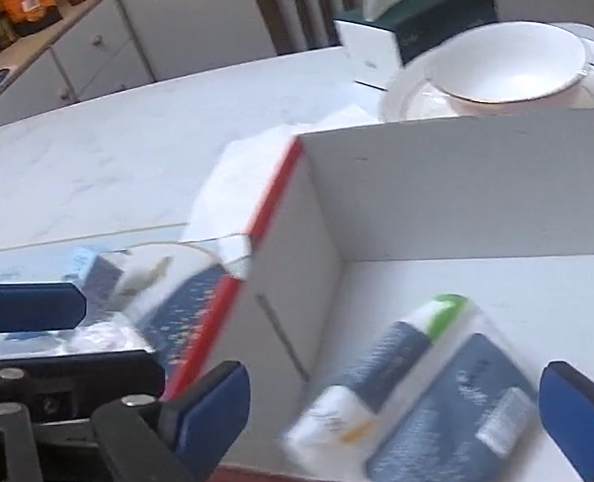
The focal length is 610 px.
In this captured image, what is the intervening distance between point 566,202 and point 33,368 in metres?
0.299

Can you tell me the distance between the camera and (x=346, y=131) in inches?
13.77

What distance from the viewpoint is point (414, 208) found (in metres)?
0.373

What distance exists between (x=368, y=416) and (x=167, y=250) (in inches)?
11.75

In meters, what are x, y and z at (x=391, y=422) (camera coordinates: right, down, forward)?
(0.042, 0.084, 0.269)

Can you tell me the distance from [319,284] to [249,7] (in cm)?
114.4

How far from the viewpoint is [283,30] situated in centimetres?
135.6

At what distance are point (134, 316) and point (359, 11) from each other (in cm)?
35.8

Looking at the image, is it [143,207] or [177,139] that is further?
[177,139]

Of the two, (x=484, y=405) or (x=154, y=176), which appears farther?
(x=154, y=176)

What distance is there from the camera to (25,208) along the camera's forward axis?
66.9 centimetres

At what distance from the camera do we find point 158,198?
57.7 centimetres

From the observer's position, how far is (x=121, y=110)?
2.547ft

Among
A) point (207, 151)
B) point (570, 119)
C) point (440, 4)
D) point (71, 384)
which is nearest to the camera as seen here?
point (71, 384)

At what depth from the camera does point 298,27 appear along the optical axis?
1.359m

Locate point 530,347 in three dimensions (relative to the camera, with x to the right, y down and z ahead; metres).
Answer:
(0.131, 0.062, 0.324)

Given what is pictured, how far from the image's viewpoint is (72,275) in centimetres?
45.0

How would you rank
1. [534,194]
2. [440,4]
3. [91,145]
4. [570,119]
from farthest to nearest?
[91,145] > [440,4] > [534,194] > [570,119]

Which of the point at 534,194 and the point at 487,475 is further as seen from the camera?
the point at 534,194

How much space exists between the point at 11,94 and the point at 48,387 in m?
1.081

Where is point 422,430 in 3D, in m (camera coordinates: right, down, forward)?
(0.056, 0.087, 0.265)

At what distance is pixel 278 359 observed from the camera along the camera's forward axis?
326 mm

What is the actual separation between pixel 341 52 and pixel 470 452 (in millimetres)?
533
